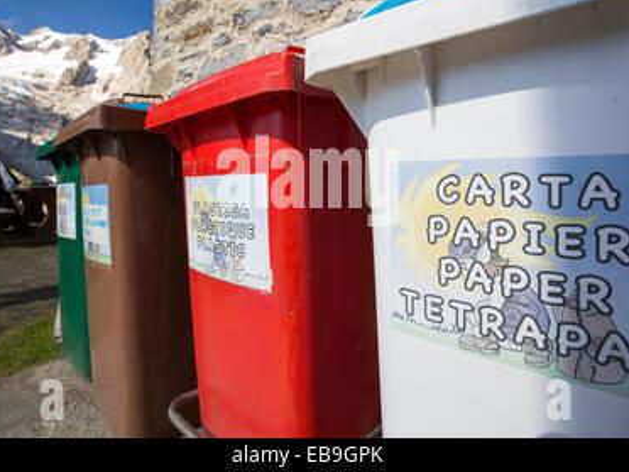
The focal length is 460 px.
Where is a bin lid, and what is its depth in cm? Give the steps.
Location: (239, 87)
Endpoints: (147, 114), (303, 68)
Span in pixels = sqrt((303 - 147)^2 + (114 - 68)^2) = 163 px
True span: about 36.4 cm
Distance = focal length * true span / span in pixels = 460 * 36.4 / 163 = 102.7 cm
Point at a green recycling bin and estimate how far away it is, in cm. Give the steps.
Location: (71, 257)
Endpoints: (61, 149), (80, 374)
Span in pixels = sqrt((80 - 61)^2 + (374 - 149)^2) = 226 px
True span: about 91.1 cm
Distance = focal length * true span / span in pixels = 460 * 91.1 / 226 = 185.4 cm
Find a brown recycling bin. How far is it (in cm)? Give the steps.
Location: (132, 269)
Endpoints: (115, 100), (149, 435)
Span in pixels = sqrt((149 - 115)^2 + (435 - 100)^2) = 337 px
True span: about 107.0 cm
Distance = focal length * true span / span in pixels = 460 * 107.0 / 337 = 146.1 cm
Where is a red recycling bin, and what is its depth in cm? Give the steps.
Location: (276, 254)
Endpoints: (246, 65), (303, 433)
Span in pixels = sqrt((303 - 246)^2 + (433 - 65)^2) = 372 px
True span: about 87.3 cm
Distance = focal length * true span / span in pixels = 460 * 87.3 / 372 = 108.0 cm
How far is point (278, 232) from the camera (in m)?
1.020
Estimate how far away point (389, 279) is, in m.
0.909
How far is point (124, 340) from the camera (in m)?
1.435
